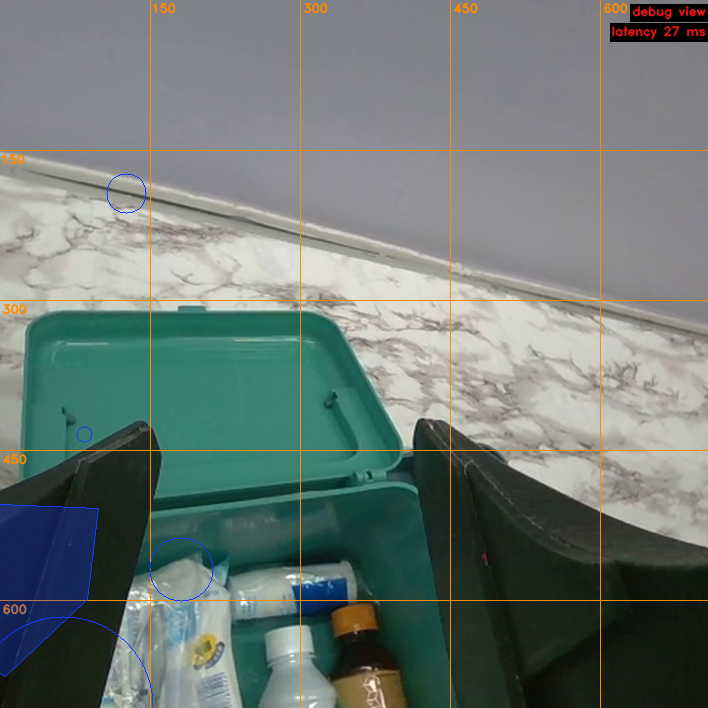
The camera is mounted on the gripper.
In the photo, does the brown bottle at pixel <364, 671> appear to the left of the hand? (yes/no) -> No
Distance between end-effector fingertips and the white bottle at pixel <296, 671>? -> Roughly 24.7 cm
